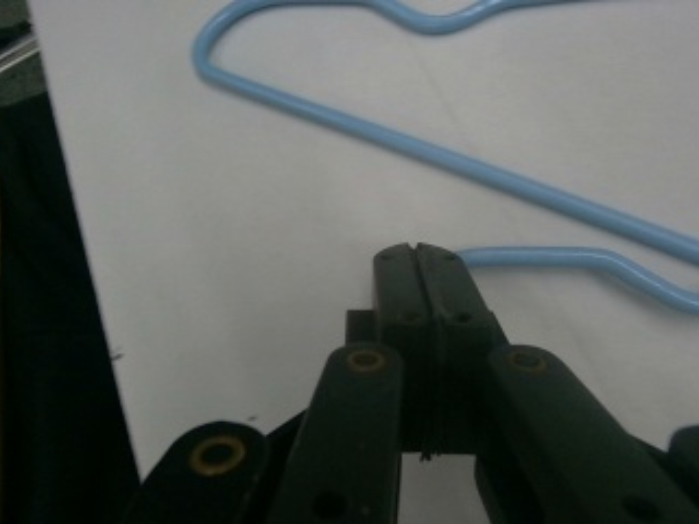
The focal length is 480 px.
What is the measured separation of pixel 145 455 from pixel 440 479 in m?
0.07

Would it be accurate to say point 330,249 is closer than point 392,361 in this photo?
No

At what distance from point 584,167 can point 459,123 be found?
0.106 ft

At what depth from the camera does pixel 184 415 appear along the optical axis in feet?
0.40

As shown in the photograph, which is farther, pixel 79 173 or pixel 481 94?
pixel 79 173

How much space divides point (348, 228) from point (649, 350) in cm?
7.4

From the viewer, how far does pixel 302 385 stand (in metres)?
0.12

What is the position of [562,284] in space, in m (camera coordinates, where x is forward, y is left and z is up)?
(0.107, -0.049, -0.005)

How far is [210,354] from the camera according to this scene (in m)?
0.12

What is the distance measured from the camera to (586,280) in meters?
0.11

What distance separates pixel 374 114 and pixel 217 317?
0.223 ft

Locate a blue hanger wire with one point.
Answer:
(564, 260)

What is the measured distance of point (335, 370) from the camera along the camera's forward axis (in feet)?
0.21

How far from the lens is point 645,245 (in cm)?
10.4

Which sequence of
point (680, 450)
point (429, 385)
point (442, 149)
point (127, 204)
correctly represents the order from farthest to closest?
1. point (127, 204)
2. point (442, 149)
3. point (429, 385)
4. point (680, 450)

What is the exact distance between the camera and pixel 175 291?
0.13 metres

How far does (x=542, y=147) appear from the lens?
0.11 meters

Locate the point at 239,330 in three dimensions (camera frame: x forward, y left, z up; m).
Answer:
(0.123, 0.028, -0.018)
